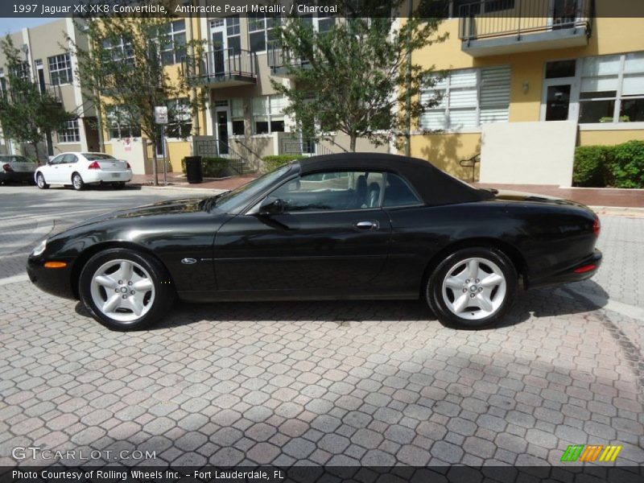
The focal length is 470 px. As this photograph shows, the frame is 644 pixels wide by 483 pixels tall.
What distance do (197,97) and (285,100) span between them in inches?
160

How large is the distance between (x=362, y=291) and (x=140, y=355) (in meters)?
1.86

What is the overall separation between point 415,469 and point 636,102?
17.1 metres

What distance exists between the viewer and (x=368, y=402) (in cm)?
297

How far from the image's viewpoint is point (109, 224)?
413 cm

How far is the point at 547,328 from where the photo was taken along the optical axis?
4.11m

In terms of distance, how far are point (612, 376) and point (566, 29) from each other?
48.0ft

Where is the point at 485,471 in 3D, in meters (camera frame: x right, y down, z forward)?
(0.82, 1.15, 2.36)

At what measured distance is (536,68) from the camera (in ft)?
52.8

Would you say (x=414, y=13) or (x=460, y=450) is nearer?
(x=460, y=450)

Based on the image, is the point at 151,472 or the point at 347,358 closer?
the point at 151,472

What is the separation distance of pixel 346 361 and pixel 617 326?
253cm

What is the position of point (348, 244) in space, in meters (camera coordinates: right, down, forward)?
(0.22, 0.02, 3.94)

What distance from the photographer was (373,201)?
409cm

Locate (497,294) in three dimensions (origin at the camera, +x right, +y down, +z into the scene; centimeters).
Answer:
(149, 45, 403)

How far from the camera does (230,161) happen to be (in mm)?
22859

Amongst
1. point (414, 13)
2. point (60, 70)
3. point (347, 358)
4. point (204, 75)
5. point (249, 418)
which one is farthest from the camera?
point (60, 70)

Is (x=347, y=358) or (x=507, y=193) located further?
(x=507, y=193)

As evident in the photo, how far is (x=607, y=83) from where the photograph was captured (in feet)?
50.8

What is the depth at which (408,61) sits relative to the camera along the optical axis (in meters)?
14.4

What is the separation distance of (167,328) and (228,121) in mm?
21907

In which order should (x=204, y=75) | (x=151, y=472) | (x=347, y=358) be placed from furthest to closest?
1. (x=204, y=75)
2. (x=347, y=358)
3. (x=151, y=472)

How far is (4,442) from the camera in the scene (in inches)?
103
